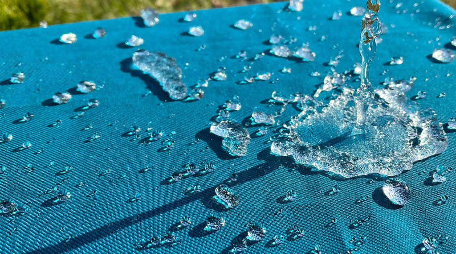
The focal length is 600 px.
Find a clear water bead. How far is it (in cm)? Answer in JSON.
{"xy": [396, 191], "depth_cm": 15.1}
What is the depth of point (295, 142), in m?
0.164
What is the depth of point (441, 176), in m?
0.155
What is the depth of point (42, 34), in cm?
21.0
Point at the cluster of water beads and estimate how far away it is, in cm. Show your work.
Position in the image: (162, 72)
Edges: (137, 50), (186, 93)
Size in pixels = √((186 - 137)² + (93 - 50)²) = 65 px
True size ≈ 2.1 cm
Depth = focal length · true size / size in pixels = 600 · 2.1 / 65 = 19.4 cm
